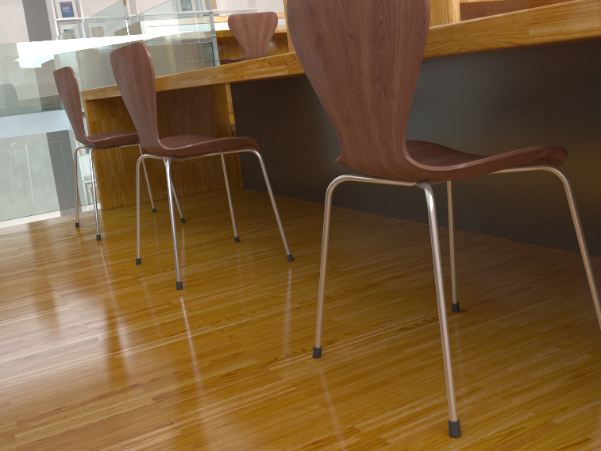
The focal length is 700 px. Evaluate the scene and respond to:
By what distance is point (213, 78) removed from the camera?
201cm

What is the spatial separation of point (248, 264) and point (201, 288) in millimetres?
239

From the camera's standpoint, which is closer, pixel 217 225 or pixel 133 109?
pixel 133 109

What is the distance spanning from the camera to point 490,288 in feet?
5.57

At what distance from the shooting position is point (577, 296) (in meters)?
1.57

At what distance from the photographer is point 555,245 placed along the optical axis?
77.6 inches

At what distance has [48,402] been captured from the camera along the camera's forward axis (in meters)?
1.34

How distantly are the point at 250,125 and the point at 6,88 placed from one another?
1.17m

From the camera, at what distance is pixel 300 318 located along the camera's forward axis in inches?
64.9

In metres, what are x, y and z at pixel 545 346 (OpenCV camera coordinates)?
(0.46, 0.23, 1.33)

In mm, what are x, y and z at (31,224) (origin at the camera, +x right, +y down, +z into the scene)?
(-1302, -6, 3433)

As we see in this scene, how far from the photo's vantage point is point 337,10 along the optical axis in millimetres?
1091

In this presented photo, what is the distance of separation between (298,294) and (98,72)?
2236 mm

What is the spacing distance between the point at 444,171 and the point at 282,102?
2251 millimetres

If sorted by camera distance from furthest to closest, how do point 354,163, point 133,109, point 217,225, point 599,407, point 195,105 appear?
point 195,105 → point 217,225 → point 133,109 → point 354,163 → point 599,407

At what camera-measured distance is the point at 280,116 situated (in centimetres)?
327

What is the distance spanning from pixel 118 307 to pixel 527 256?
3.68ft

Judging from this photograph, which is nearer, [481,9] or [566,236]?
[566,236]

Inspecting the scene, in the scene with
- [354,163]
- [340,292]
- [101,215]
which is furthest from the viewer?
[101,215]

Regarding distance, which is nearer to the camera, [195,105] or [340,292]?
[340,292]

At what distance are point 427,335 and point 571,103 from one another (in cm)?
80

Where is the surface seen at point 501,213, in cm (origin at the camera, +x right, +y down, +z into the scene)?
(61, -4, 213)

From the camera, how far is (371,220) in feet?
8.62
